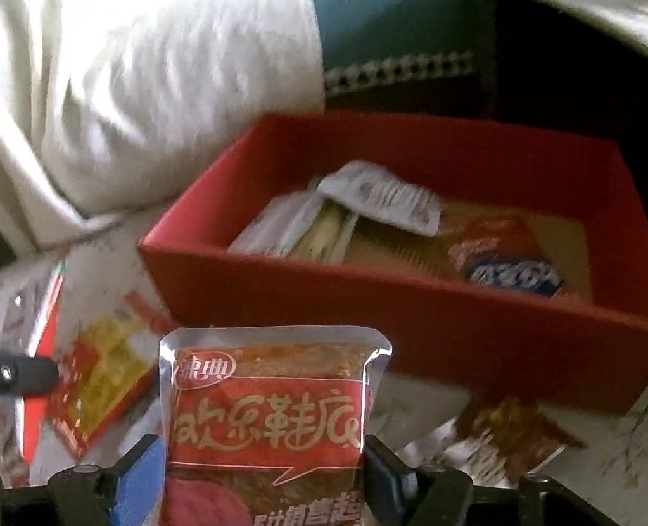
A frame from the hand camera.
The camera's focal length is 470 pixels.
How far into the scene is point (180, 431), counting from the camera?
Roughly 0.124 m from the viewpoint.
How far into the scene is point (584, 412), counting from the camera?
Roughly 0.213 m from the viewpoint.
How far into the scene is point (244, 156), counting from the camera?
Roughly 0.347 m from the viewpoint.
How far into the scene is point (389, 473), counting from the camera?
Roughly 0.101 m from the viewpoint.
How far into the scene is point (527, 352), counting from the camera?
Roughly 0.200 m from the viewpoint.
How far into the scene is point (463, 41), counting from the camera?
Roughly 0.383 m from the viewpoint.
